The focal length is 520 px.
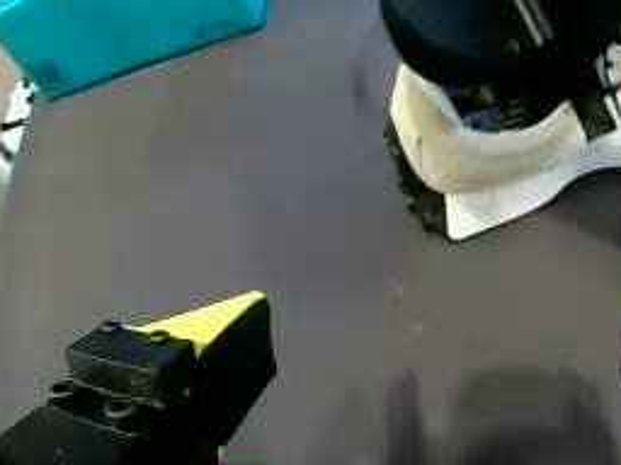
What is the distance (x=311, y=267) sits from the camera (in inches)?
14.10

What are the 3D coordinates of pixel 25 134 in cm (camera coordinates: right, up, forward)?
(-36.1, 9.3, 56.2)

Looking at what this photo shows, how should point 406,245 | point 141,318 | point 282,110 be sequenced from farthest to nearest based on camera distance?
point 282,110
point 141,318
point 406,245

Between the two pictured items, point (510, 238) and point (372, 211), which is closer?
point (510, 238)

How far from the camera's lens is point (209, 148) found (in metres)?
0.440

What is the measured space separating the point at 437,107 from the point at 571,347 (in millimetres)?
164

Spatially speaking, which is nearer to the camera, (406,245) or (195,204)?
(406,245)

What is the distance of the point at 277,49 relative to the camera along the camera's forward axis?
1.530 ft

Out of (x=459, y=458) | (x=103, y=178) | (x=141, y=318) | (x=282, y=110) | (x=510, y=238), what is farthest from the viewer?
(x=103, y=178)

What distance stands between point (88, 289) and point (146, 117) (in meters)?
0.177

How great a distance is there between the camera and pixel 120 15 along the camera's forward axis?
0.462 m

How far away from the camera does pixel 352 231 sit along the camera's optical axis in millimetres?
359

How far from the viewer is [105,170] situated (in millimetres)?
477

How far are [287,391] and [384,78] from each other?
257mm

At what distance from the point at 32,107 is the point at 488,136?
0.572m

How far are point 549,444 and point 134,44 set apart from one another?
51.0 centimetres

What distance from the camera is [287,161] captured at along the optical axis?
40.5cm

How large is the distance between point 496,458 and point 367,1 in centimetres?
40.9

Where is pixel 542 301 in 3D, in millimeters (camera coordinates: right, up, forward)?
(138, -47, 292)

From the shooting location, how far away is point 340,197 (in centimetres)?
37.4

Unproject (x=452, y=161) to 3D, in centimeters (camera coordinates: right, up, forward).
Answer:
(7.7, 3.9, 27.0)

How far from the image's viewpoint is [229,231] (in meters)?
0.395

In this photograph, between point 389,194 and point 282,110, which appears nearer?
point 389,194
